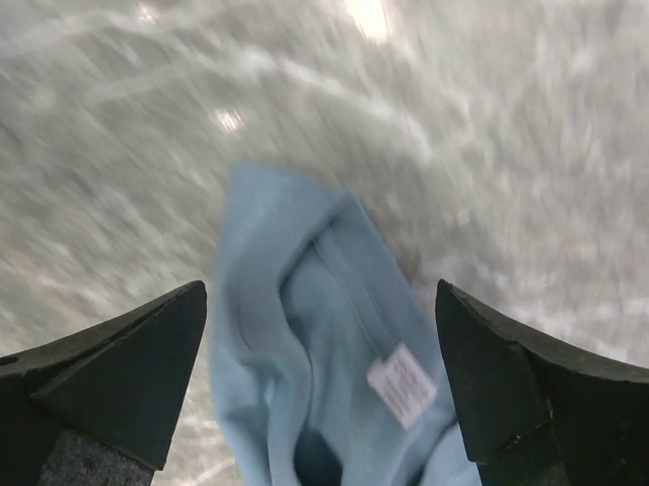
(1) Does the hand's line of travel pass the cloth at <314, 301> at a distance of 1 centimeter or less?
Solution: No
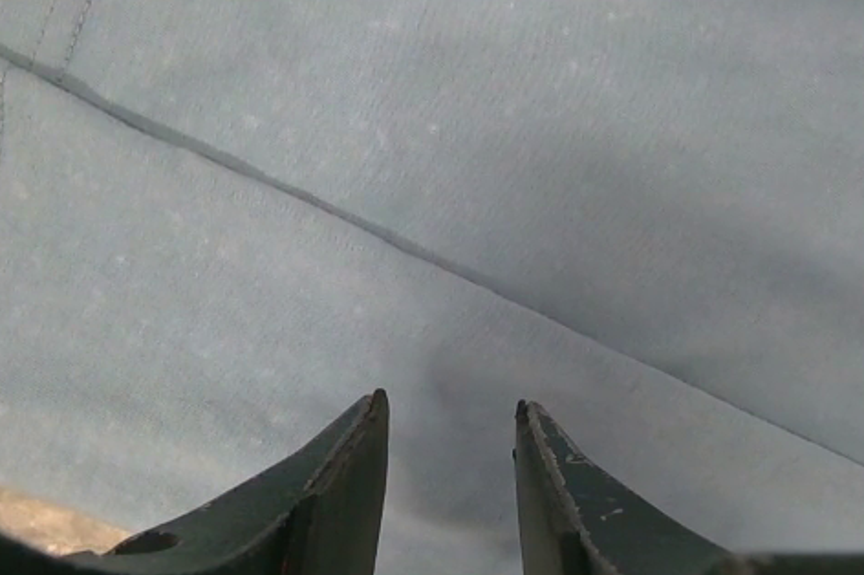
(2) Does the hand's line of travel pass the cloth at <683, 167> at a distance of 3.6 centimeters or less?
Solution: No
